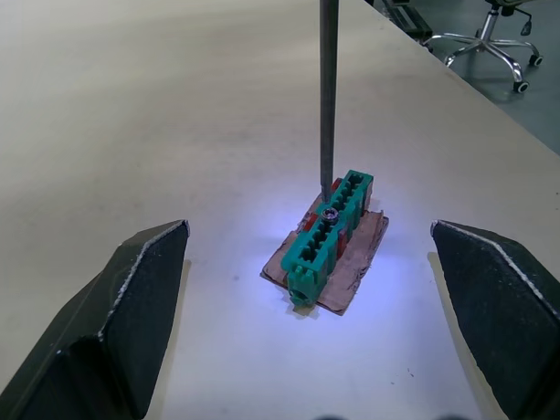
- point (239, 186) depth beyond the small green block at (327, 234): 3.6 centimeters
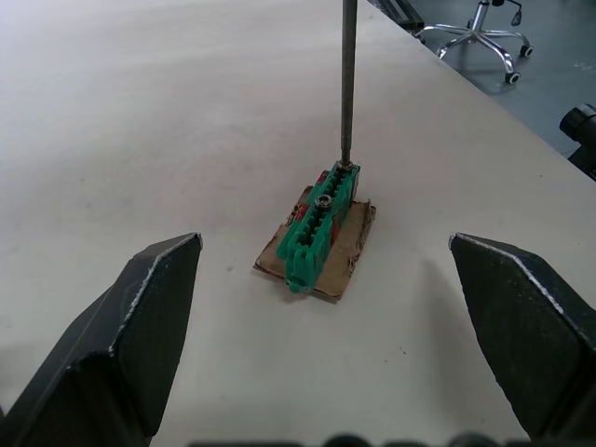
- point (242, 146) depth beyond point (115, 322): 9.3 centimeters
